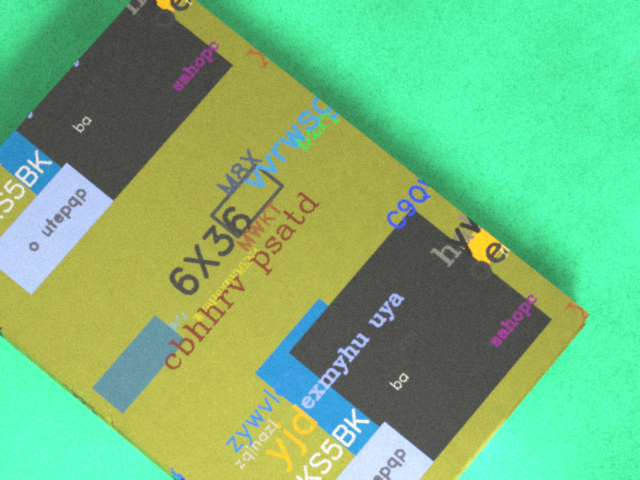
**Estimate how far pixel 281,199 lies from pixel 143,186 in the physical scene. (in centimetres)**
About 5.6 centimeters

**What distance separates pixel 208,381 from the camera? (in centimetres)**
About 114.3 centimeters

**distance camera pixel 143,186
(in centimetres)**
About 116.3 centimeters

